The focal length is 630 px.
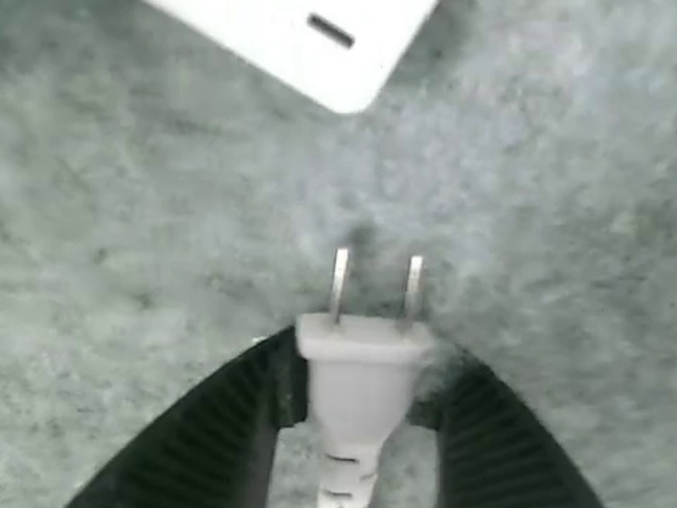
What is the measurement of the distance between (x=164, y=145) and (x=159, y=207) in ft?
0.04

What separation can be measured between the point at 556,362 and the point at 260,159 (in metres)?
0.07

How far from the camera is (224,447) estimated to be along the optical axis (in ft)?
0.31

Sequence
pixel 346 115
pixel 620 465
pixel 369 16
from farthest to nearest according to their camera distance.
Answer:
pixel 620 465
pixel 346 115
pixel 369 16

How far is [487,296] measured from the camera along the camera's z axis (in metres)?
0.11

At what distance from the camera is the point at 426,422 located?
0.366 feet

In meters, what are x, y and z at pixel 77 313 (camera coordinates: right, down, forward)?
(-0.047, 0.011, 0.117)

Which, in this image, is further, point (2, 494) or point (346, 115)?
point (2, 494)

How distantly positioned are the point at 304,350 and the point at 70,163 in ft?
0.16

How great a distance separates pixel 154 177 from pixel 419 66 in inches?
1.83

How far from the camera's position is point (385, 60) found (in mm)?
78

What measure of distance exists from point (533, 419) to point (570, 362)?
0.083 feet

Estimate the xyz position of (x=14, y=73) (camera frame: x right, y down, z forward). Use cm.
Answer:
(-4.9, -2.8, 9.9)

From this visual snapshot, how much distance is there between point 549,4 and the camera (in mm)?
90

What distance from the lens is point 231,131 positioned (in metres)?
0.10

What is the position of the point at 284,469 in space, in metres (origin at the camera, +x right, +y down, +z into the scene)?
(-0.011, 0.044, 0.131)

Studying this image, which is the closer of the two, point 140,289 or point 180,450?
point 180,450

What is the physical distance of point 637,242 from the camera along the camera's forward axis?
0.348 feet

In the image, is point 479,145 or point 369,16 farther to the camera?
point 479,145

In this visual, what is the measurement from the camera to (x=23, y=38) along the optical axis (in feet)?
0.32

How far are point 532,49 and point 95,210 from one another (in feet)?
0.25

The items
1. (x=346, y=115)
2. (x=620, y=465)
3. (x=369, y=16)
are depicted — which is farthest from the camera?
(x=620, y=465)

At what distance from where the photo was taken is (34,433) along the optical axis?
12.9 cm
